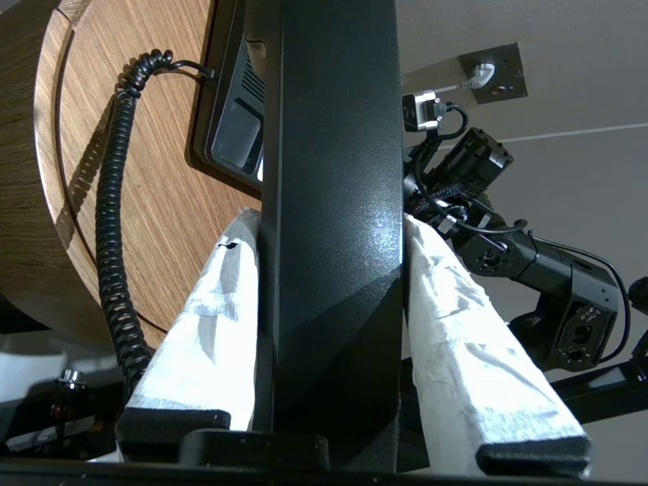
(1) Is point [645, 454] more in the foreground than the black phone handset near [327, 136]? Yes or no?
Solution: no
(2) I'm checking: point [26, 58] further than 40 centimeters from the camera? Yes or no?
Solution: no
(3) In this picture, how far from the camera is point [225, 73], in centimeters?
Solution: approx. 38.5 centimeters
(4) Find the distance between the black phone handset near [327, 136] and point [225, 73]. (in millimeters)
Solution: approx. 319 millimeters
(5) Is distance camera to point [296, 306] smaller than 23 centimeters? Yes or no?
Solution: yes
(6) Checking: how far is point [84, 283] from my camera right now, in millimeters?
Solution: approx. 294 millimeters
